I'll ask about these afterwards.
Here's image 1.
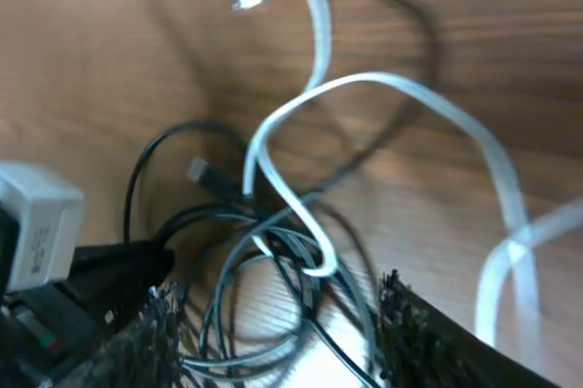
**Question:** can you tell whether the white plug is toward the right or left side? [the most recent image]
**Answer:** left

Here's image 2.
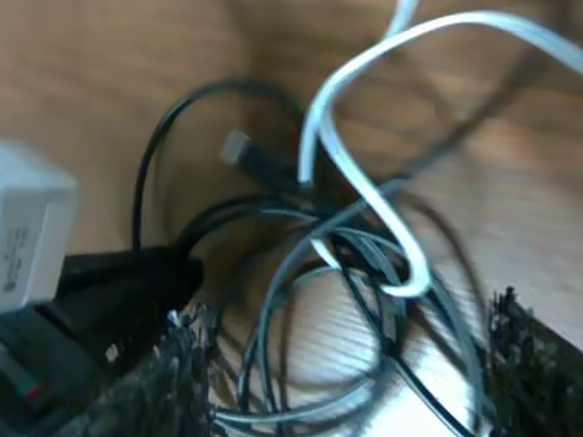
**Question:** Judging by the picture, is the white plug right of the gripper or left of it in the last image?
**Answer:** left

